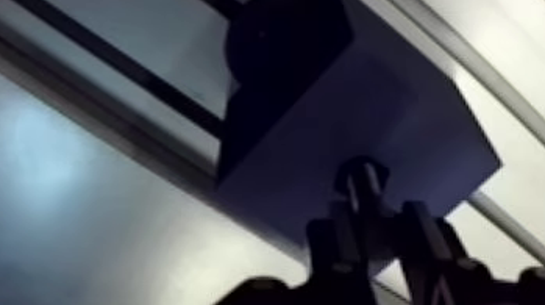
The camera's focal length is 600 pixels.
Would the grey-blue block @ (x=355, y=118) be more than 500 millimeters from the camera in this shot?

No.

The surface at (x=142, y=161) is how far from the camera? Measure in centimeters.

28 centimeters.

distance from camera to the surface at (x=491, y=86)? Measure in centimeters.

27 centimeters.

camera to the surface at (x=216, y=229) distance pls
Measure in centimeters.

30 centimeters.

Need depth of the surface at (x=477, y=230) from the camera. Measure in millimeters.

310 millimeters.

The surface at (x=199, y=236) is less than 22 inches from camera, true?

Yes.

